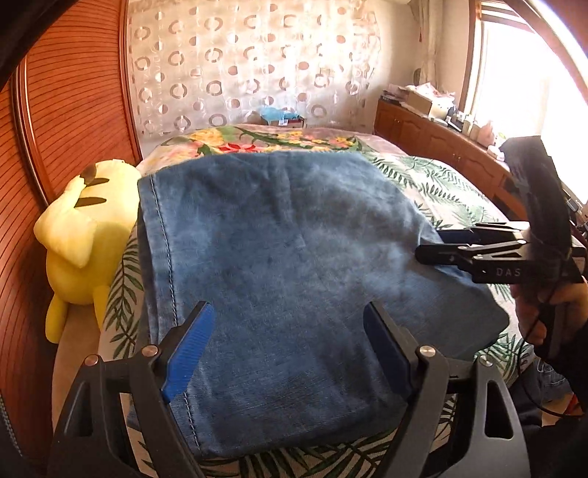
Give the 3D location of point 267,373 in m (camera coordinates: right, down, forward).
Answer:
(-0.011, 0.068, 0.109)

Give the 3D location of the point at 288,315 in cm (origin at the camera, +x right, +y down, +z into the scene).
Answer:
(0.0, 4.1, 13.4)

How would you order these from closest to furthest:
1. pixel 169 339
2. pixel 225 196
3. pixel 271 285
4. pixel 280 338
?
1. pixel 169 339
2. pixel 280 338
3. pixel 271 285
4. pixel 225 196

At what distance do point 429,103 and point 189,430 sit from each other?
204.0 cm

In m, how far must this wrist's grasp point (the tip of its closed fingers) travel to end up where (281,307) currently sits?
0.009

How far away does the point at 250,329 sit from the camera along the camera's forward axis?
12.8 centimetres

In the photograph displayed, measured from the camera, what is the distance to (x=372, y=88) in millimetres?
1678

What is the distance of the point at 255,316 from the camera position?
0.133 m

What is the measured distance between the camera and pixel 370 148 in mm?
1187

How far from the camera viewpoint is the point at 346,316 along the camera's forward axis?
0.436 ft

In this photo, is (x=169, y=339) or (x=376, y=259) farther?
(x=376, y=259)

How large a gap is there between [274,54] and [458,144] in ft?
5.177

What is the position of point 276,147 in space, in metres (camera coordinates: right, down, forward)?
(-0.059, -0.511, 1.088)

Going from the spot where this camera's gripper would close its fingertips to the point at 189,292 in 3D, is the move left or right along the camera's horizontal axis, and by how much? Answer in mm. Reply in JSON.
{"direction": "left", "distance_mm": 64}

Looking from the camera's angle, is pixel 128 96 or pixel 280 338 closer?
pixel 280 338

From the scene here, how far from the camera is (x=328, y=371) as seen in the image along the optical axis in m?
0.110

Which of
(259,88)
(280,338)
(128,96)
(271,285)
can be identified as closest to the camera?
(280,338)

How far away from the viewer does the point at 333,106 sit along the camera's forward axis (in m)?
1.769

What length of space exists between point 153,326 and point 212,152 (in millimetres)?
991

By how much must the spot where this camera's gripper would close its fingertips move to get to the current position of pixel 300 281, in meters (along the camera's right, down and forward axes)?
(0.008, -0.012, 0.020)

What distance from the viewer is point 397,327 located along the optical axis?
81 millimetres

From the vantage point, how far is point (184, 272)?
14.2cm

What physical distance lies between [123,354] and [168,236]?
0.105m

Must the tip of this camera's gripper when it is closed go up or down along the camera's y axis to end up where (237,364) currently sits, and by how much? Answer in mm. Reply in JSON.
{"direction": "down", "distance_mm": 30}

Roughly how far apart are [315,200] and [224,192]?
0.076 m

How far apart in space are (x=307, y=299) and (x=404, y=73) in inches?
101.77

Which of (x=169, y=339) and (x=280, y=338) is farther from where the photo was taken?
(x=280, y=338)
